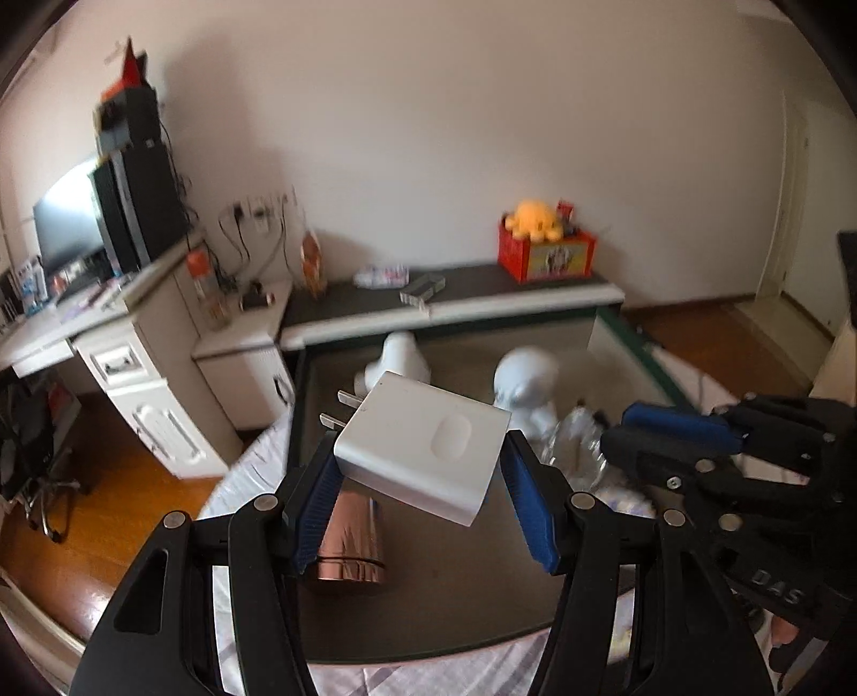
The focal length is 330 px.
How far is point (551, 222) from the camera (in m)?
0.974
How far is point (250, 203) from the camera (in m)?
0.929
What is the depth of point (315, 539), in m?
0.075
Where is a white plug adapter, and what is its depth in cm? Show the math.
Location: (429, 455)
Edge pixels: (350, 418), (494, 472)
Apparent size = sqrt((494 - 350)^2 + (472 - 418)^2) = 154 px
Actual size: about 4.7 cm
Depth = focal length * actual size / apparent size = 330 * 4.7 / 154 = 10.1 cm
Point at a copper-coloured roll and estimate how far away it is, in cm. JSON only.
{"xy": [348, 541], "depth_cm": 14.2}
